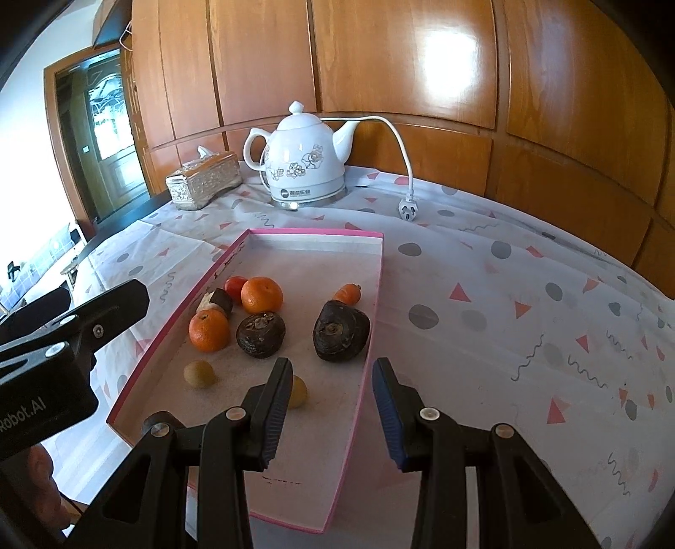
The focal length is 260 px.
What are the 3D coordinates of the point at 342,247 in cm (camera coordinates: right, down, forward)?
(1.4, -5.9, 32.0)

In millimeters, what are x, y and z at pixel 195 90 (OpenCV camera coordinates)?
(-459, -691, 586)

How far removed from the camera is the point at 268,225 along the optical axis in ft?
1.272

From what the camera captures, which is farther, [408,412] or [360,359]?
[360,359]

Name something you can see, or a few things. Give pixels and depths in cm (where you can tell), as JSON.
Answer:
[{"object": "small red fruit", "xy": [234, 285], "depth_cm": 25.4}, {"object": "small carrot", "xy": [347, 294], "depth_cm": 24.1}, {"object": "pink-rimmed tray", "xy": [375, 296]}, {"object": "bench", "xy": [527, 296], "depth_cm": 25.5}]

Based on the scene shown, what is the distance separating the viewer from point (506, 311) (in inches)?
9.49

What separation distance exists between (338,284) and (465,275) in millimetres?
154

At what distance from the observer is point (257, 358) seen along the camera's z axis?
213 mm

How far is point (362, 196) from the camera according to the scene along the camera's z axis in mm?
464

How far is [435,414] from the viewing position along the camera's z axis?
0.074m

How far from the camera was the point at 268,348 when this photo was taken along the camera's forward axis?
204 mm

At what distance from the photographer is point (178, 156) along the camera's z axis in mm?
866

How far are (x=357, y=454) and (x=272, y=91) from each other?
72.3 centimetres

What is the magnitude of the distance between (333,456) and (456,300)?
7.69 inches

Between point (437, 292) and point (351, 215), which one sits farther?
point (351, 215)

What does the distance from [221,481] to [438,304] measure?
246 millimetres

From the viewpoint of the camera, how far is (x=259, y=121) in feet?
1.904

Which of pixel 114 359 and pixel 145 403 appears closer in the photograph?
pixel 145 403
